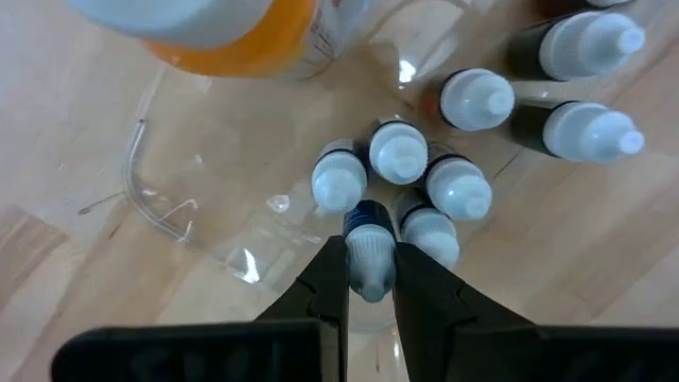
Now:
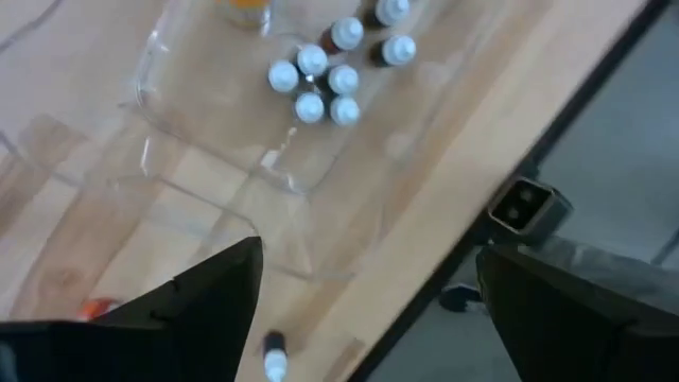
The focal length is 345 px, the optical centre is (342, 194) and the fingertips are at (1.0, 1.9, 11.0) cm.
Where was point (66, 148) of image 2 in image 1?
[38, 256]
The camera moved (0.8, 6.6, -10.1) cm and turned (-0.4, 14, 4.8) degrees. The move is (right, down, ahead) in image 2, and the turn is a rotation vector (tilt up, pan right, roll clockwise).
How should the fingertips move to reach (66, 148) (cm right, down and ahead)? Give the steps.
Same point in image 1: (38, 256)
Lens distortion: small
Without the rotation = (38, 256) rotated by (0.4, -14, -4.8) degrees = (-147, 310)
Disparity in x = -147 - 66 = -213 px
Pixels from centre = -147 - 342 = -489 px
Depth = (focal length * move right - pixels from centre * move ahead) / disparity = (345 * 0.8 - (-489) * (-10.1)) / (-213) = (276 - 4938.9) / (-213) = -4662.9 / (-213) = 21.9 cm
Right of the camera: about -17.8 cm
Down from the camera: about -3.0 cm
Offset = (right, down, depth) - fingertips = (-17.8, -3.0, 21.9) - (1.0, 1.9, 11.0) = (-18.8, -4.9, 10.9) cm
Would the fingertips close on that exact spot? no
